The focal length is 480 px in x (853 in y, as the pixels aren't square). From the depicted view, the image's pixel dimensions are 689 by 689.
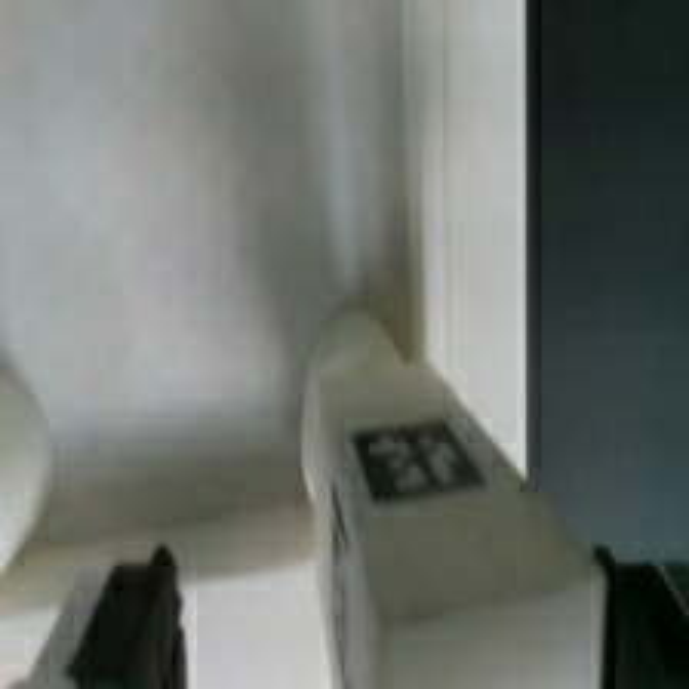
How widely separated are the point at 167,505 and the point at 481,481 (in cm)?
11.5

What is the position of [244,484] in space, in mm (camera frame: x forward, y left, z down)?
(163, 35, 27)

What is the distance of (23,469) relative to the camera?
0.145 metres

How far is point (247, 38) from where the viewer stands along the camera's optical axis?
145 mm

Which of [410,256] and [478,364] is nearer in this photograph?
[478,364]

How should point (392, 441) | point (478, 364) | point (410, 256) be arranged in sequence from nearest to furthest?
point (392, 441) → point (478, 364) → point (410, 256)

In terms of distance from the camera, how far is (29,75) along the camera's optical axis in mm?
143

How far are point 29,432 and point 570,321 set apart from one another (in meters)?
0.175

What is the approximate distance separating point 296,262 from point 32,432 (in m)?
0.087

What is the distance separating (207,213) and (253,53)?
0.101ft

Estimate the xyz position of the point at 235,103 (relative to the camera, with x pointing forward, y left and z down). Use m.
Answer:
(0.147, 0.035, -0.040)

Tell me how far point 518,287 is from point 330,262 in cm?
5.7

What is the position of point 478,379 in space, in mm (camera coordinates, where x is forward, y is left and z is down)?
(135, -36, 6)

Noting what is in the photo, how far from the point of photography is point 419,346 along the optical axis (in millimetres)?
145

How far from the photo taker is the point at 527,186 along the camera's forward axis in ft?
0.517

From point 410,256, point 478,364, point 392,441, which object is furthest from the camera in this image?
point 410,256

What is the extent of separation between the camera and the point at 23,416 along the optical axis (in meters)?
0.150

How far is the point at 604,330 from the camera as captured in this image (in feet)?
0.544

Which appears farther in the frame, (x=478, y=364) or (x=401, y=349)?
(x=401, y=349)

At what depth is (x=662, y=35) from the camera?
0.503 feet

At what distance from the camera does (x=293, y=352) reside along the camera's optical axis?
0.519 ft

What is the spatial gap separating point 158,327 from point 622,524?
16.5 cm
